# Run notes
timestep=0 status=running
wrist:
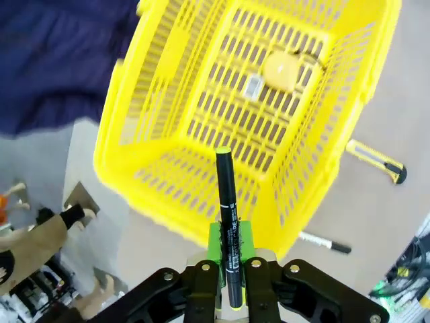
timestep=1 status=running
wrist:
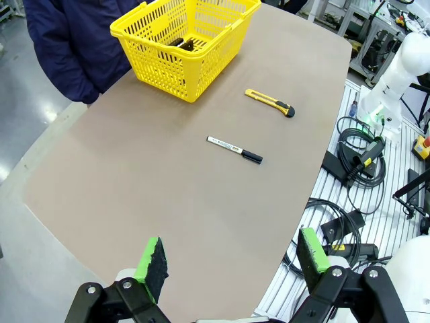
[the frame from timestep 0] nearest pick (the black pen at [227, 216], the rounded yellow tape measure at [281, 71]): the black pen
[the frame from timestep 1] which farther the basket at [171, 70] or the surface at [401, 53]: the surface at [401, 53]
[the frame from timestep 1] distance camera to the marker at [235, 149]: 21.8 inches
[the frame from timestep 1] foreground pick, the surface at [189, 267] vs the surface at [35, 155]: the surface at [189, 267]
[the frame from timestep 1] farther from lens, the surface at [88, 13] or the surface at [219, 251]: the surface at [88, 13]
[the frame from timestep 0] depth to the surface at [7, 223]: 84.1 inches
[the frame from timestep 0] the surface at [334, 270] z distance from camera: 17.3 inches
